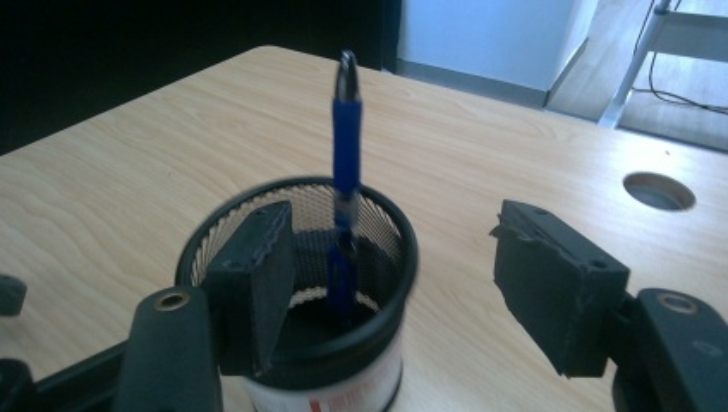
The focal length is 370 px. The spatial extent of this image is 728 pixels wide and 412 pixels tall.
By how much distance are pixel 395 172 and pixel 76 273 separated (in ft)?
0.854

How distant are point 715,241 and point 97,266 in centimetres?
44.4

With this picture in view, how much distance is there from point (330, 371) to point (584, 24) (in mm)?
2244

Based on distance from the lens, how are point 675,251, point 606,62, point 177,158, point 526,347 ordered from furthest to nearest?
point 606,62
point 177,158
point 675,251
point 526,347

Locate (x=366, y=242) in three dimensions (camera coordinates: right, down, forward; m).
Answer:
(0.002, 0.018, 0.184)

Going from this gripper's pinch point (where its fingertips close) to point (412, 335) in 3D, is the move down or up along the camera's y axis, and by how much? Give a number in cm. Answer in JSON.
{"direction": "down", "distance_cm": 6.8}

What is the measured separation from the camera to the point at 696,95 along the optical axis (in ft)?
5.339

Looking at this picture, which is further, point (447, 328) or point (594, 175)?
point (594, 175)

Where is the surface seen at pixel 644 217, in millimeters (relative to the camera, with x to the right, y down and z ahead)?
(215, 8, 281)

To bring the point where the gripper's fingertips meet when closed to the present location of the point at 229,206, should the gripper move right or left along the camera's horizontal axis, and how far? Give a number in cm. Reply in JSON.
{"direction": "left", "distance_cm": 6.6}

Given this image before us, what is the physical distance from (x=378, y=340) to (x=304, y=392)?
0.112 feet

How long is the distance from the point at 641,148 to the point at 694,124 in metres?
1.569

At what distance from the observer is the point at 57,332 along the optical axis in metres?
0.234

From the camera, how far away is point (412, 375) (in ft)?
0.665

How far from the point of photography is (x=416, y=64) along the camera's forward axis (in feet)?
6.278

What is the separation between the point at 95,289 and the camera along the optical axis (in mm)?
257

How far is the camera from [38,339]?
231 mm

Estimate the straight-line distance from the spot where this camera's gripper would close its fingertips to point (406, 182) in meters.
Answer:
0.218

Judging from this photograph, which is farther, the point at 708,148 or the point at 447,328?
the point at 708,148

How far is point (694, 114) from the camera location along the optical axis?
1527 mm

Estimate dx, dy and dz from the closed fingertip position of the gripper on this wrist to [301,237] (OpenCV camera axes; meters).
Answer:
(-0.040, 0.007, 0.075)

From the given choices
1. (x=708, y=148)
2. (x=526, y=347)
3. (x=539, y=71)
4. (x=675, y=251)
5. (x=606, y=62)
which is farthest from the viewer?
(x=606, y=62)

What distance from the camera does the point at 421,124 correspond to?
1.310 feet

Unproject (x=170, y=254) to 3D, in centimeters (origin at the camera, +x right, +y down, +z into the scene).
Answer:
(-14.3, 3.6, 27.8)

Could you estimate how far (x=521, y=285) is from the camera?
0.087m

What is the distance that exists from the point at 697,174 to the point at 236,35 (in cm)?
125.6

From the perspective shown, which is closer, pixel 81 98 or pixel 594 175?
pixel 594 175
